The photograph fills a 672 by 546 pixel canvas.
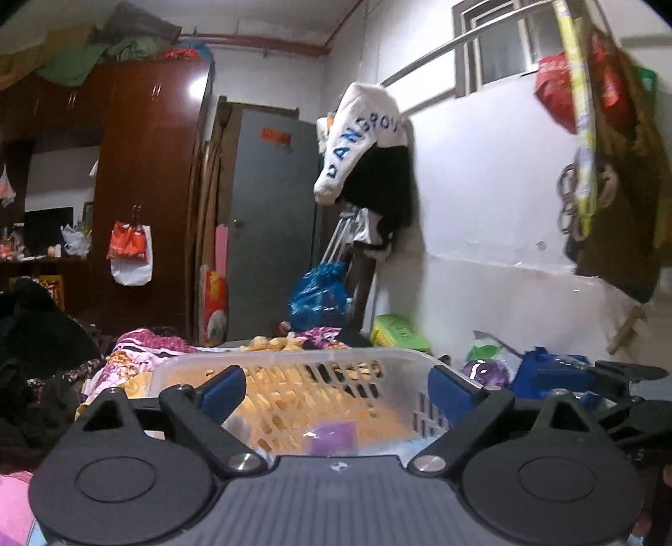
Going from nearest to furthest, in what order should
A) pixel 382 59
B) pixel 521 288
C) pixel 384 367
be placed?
1. pixel 384 367
2. pixel 521 288
3. pixel 382 59

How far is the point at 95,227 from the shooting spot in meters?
1.728

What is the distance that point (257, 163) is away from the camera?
2345 mm

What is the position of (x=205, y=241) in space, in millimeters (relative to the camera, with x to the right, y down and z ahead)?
(-1052, -467, 2355)

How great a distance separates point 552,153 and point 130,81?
8.587 feet

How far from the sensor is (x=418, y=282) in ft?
4.327

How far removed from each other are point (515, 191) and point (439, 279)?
47.7 centimetres

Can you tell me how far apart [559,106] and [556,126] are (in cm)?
22.6

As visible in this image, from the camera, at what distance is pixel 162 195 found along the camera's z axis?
1.882 meters

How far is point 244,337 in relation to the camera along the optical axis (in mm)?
2620

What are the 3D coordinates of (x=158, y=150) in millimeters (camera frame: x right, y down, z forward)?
(-1261, -1054, 1781)

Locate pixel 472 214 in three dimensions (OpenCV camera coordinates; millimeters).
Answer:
(496, -304, 1020)

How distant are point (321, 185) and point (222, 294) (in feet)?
5.129

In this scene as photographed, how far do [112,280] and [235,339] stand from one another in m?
1.165

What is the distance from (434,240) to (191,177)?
1741 mm

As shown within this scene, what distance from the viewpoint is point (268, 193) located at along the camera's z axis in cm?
245.0

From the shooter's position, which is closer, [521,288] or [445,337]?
[521,288]

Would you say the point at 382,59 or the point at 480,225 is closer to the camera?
the point at 480,225

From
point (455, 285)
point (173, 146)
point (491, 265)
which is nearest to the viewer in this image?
point (491, 265)

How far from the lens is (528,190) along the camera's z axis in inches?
31.05

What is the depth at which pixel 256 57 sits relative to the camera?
2261mm

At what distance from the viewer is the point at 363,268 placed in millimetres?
1673

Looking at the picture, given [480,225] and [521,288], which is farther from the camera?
[480,225]
